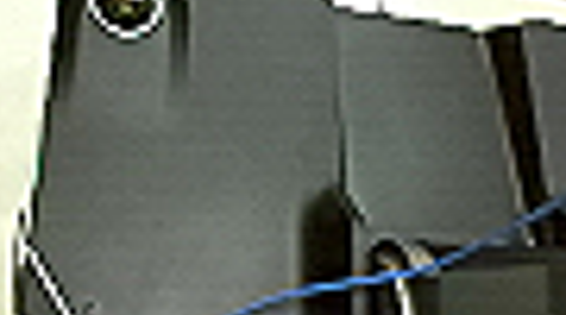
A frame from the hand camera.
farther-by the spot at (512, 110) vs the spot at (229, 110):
9.7 centimetres
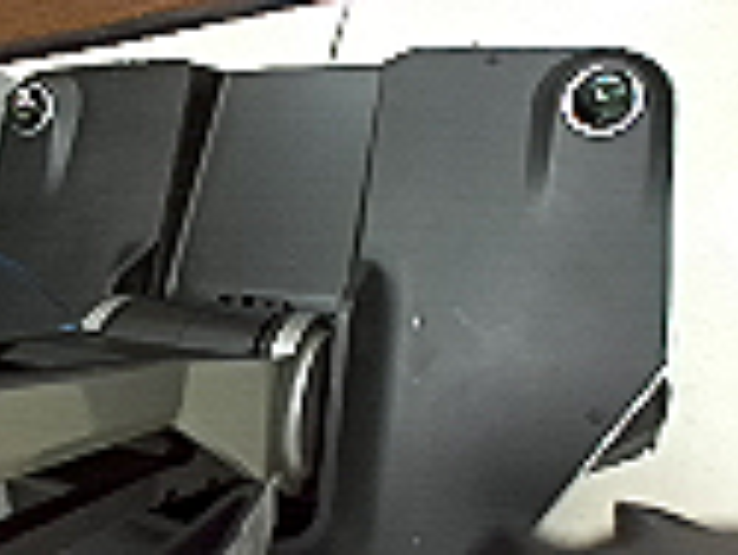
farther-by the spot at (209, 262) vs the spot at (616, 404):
12.7 centimetres
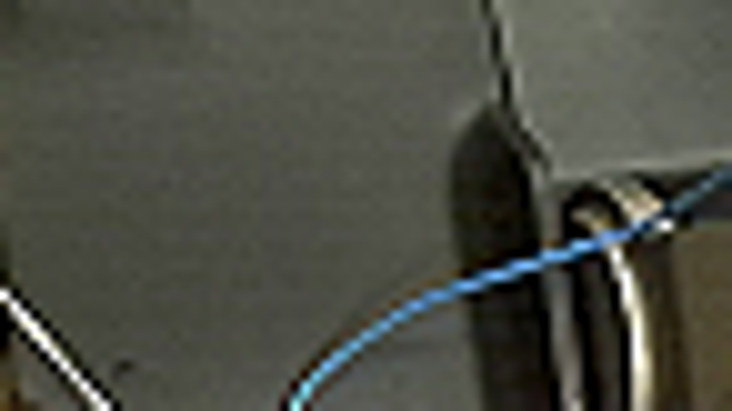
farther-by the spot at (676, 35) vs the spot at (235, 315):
9.1 centimetres
